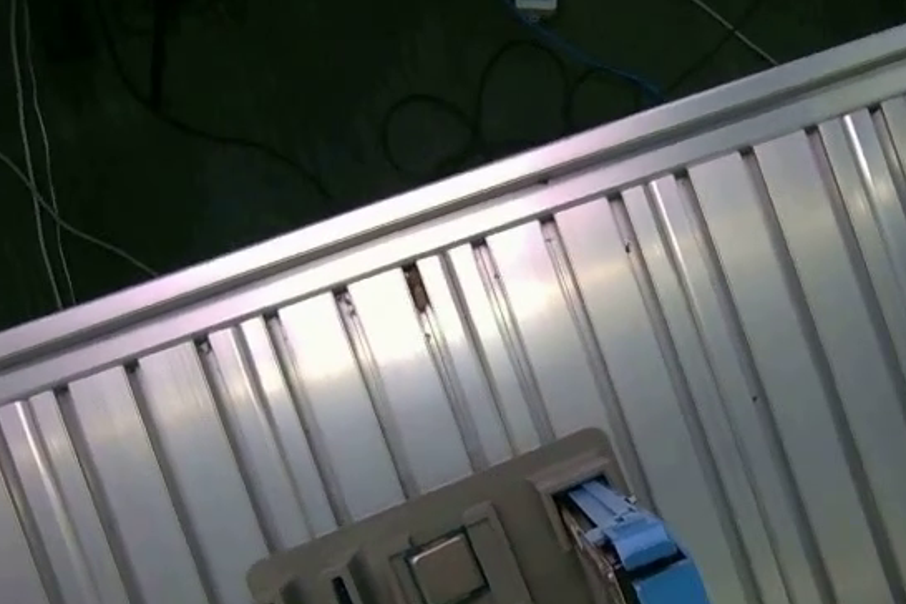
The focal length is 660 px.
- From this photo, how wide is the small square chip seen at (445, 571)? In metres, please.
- Probably around 0.032 m.
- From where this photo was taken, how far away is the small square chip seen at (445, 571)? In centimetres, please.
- I'd estimate 34.2 cm.
